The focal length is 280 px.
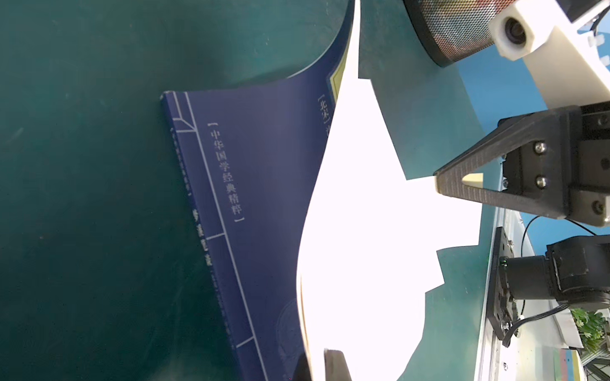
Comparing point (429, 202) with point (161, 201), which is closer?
point (161, 201)

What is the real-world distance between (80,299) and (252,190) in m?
0.07

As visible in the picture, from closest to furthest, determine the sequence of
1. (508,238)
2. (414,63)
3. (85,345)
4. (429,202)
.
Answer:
(85,345) → (429,202) → (414,63) → (508,238)

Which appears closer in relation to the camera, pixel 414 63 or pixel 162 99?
pixel 162 99

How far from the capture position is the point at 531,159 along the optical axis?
0.18 meters

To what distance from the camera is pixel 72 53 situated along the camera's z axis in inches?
4.56

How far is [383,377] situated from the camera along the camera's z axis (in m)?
0.18

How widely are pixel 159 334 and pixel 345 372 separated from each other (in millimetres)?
79

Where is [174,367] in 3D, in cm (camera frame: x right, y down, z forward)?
(-5.2, 6.7, 12.0)

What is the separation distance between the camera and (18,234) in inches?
3.89

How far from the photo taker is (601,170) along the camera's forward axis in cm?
15.3

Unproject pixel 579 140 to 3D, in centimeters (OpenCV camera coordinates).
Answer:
(17.1, -2.9, 16.0)

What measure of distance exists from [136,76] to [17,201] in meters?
0.06

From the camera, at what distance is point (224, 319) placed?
0.443 feet

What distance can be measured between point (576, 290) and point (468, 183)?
318mm

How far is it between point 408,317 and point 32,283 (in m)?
0.20

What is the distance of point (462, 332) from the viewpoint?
0.30 metres

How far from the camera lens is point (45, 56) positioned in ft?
0.36

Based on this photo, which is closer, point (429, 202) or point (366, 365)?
point (366, 365)

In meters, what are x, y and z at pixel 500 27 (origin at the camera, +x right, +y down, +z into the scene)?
(0.136, -0.106, 0.182)

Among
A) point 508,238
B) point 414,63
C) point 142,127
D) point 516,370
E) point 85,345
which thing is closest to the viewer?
point 85,345

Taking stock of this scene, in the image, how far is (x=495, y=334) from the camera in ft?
1.19

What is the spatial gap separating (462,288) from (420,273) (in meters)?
0.15
